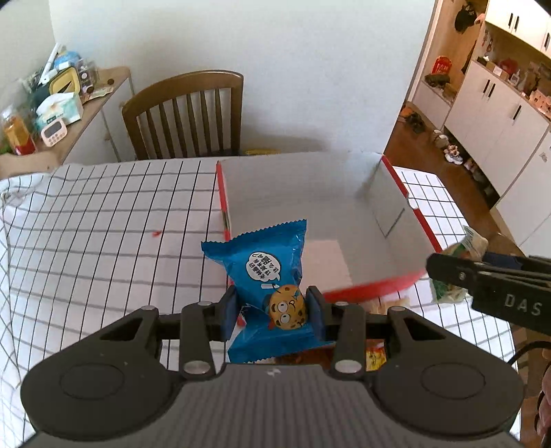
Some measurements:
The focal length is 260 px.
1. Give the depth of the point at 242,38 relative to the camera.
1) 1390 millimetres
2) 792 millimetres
2
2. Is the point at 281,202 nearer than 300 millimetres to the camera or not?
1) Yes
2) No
2
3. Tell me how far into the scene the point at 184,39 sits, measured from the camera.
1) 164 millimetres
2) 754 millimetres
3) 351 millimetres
2
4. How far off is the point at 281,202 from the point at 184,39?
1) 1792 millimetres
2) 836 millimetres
2
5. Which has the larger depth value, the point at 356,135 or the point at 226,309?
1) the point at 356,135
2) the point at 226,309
1
